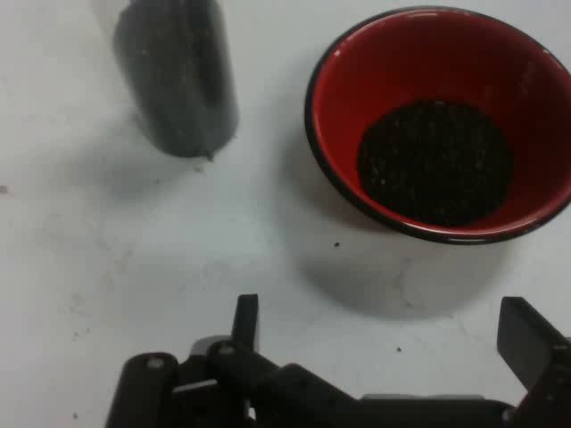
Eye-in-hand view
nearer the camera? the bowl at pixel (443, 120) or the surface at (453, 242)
the surface at (453, 242)

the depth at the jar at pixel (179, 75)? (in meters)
0.284 meters

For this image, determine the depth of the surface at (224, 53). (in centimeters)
30.1 centimeters

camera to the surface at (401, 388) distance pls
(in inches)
11.6 inches

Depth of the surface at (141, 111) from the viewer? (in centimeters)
32.2 centimeters

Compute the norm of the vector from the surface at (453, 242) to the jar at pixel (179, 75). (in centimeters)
16.4 centimeters

